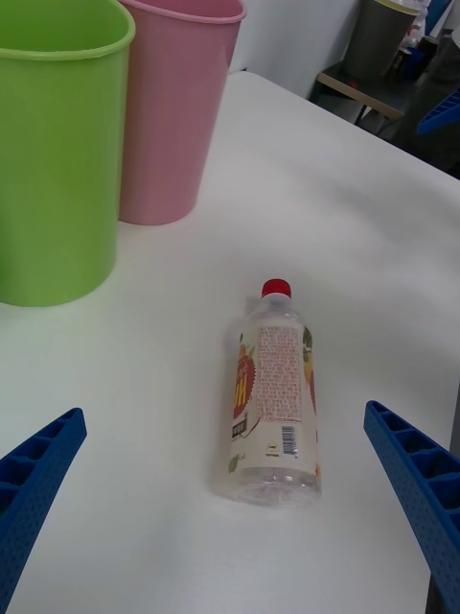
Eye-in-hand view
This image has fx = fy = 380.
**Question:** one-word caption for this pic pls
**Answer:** Bottle

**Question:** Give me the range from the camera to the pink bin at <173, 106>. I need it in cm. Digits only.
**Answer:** 34.9

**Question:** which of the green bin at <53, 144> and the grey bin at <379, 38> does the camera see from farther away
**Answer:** grey bin

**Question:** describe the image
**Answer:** A labelled plastic bottle lies on a white tabletop between two blue gripper fingers, with a green bin and a pink bin behind it.

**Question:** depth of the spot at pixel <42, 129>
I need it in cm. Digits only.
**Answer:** 23.0

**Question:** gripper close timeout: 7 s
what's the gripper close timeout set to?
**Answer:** 7 s

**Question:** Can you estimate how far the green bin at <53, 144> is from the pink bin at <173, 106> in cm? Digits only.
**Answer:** 15.0

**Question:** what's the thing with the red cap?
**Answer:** a clear plastic bottle

